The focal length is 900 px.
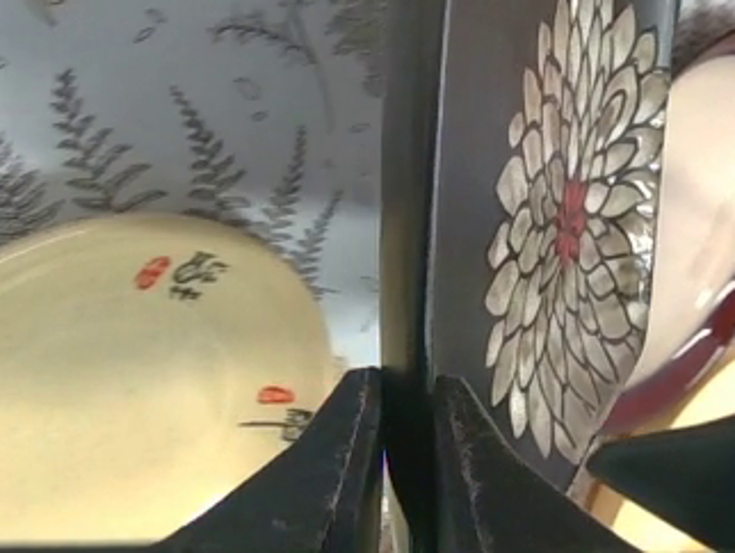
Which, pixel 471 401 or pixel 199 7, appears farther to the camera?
pixel 199 7

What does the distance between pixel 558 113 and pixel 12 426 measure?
0.527 ft

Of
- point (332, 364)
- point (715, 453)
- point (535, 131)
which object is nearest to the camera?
point (535, 131)

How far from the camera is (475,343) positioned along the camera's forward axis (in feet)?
0.613

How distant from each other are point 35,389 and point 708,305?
0.356 m

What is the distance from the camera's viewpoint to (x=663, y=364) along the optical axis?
0.458 metres

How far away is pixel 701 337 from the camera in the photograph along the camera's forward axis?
47.0 centimetres

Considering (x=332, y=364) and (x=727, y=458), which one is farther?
(x=727, y=458)

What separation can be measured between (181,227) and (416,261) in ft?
0.389

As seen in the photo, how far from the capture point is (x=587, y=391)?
25.2 cm

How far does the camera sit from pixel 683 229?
440 mm

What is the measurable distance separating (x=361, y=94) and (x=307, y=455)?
0.183 m

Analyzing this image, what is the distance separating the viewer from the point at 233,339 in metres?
0.274

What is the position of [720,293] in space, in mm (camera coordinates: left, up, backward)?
(-190, -9, -471)

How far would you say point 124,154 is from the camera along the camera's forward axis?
0.230m

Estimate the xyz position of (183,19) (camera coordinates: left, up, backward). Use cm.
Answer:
(4.5, 6.4, -22.4)

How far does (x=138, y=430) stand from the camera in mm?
267

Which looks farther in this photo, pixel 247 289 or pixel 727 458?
pixel 727 458

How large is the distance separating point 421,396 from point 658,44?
150 millimetres

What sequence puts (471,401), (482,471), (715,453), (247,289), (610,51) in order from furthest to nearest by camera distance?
(715,453) > (247,289) > (610,51) > (471,401) > (482,471)

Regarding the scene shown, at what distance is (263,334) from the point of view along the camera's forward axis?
277 mm

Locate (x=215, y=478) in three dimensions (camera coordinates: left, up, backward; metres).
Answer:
(0.049, -0.066, -0.295)

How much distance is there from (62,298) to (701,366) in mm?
356
